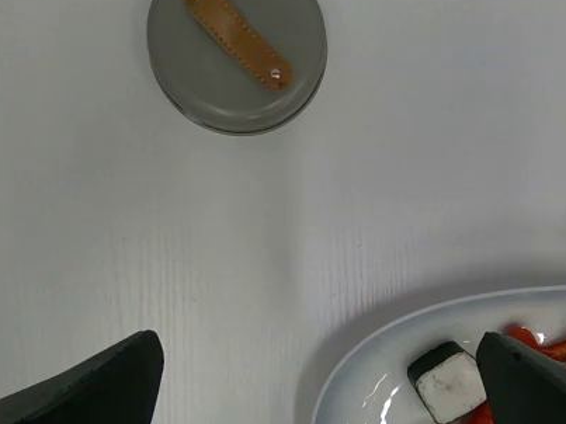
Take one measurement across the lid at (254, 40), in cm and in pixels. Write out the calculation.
Actual size ≈ 10.4 cm
Edges: (148, 40), (326, 40)
Size in the image = 326 − 148 = 178 px
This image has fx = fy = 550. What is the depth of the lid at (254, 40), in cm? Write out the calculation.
Depth = focal length × actual size ÷ size in the image = 550 × 10.4 ÷ 178 = 32.1 cm
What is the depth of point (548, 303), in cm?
36.0
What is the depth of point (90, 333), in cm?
34.4
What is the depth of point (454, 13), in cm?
35.4
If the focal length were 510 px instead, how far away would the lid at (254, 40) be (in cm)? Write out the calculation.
Depth = focal length × actual size ÷ size in the image = 510 × 10.4 ÷ 178 = 29.8 cm
